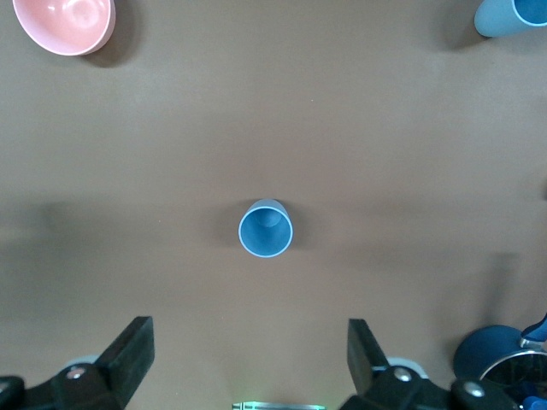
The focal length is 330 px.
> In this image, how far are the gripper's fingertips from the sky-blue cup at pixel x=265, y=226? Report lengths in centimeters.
about 42.0 centimeters
